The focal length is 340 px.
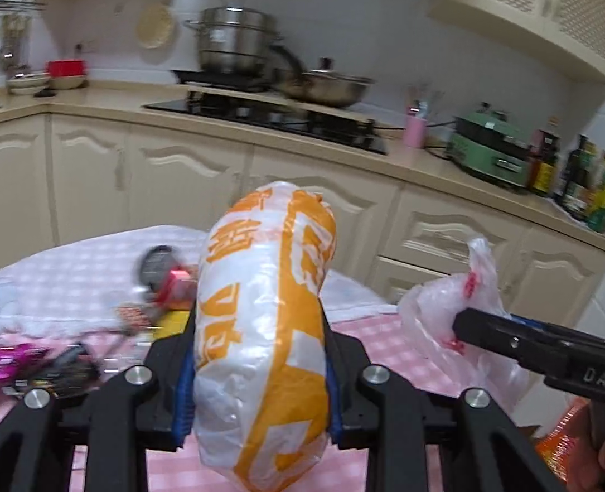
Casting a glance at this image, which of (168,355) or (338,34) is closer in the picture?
(168,355)

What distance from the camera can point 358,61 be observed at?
121.3 centimetres

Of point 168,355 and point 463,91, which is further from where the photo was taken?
point 463,91

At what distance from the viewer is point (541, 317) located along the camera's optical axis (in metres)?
0.930

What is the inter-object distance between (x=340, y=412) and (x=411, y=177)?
0.831m

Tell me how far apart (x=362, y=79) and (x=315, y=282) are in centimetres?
102.4

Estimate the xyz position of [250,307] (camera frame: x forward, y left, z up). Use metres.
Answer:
(0.090, 0.014, -0.016)

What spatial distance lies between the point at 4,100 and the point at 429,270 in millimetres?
1679

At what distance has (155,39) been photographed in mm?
1248

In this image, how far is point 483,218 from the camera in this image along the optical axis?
84.1 centimetres

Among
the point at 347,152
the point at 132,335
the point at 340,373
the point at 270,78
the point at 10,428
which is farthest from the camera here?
the point at 270,78

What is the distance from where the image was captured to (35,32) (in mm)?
1091

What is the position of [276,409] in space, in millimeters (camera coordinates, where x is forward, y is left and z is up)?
(80, 5, -41)

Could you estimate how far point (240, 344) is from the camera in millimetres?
84

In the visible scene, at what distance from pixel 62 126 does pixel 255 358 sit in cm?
126.9

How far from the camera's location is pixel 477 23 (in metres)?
0.945

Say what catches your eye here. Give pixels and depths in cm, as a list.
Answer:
- purple wrapper [6,361]: 18.4 cm
- red can [168,278]: 26.4 cm
- dark wrapper [68,372]: 21.3 cm

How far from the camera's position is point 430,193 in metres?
0.843
